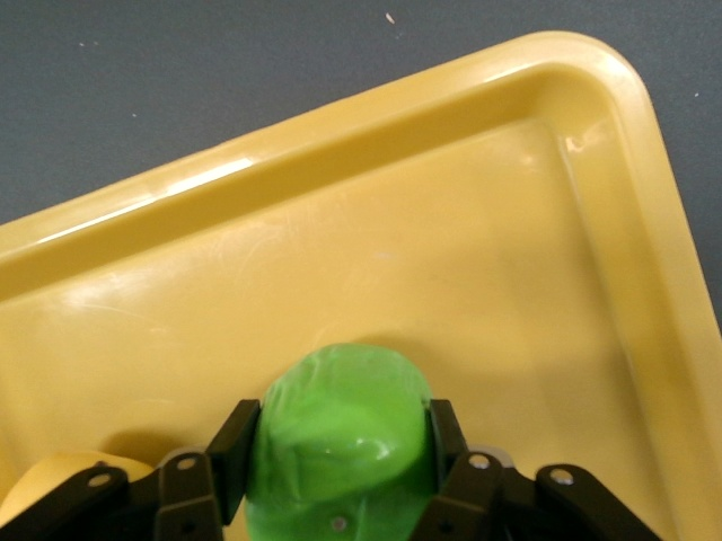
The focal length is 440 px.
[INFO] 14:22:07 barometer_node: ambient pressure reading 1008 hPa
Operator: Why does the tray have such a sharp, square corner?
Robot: The tray's corner is actually rounded, not sharp and square.
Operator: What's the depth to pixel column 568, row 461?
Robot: 193 mm
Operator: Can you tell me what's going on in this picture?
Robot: A black gripper is holding a shiny green object over a yellow tray on a dark grey surface, with part of a yellow object at the lower left.
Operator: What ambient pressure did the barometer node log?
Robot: 1008 hPa
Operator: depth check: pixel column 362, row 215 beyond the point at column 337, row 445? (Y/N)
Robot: Y
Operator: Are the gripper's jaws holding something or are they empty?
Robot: Holding something
